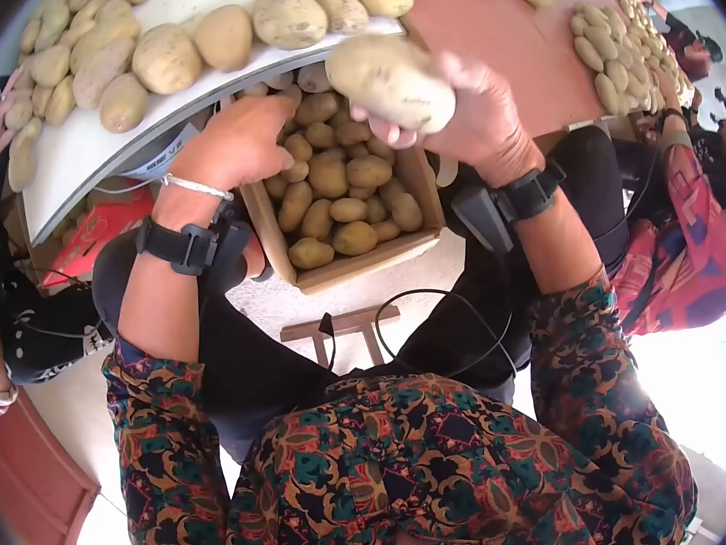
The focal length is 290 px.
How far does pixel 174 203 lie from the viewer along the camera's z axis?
0.162m

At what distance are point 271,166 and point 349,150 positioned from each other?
357 mm

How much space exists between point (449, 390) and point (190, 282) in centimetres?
24.8

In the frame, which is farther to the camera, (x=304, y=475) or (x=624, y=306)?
(x=624, y=306)

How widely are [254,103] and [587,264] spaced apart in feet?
1.076

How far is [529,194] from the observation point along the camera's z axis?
0.688 ft

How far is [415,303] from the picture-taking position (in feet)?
2.484

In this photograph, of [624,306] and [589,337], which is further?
[624,306]

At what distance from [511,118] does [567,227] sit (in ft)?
0.361

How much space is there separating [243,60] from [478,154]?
0.825ft

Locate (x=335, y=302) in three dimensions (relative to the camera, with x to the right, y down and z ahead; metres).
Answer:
(-0.068, 0.075, 0.710)

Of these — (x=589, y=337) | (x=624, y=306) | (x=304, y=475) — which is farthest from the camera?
(x=624, y=306)

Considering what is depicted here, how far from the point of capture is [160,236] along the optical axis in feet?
0.526

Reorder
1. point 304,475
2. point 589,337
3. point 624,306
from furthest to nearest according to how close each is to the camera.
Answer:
1. point 624,306
2. point 589,337
3. point 304,475

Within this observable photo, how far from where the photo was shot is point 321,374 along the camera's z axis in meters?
0.353

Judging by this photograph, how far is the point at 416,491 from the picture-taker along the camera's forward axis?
156 millimetres

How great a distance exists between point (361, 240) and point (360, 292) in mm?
227

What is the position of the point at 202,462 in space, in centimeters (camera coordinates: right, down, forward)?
(-13.0, 15.2, 16.5)

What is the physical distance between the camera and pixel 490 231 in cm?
24.3

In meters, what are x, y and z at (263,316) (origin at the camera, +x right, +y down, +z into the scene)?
(-0.246, 0.109, 0.675)

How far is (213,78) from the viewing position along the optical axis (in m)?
0.225

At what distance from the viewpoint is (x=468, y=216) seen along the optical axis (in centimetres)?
24.3
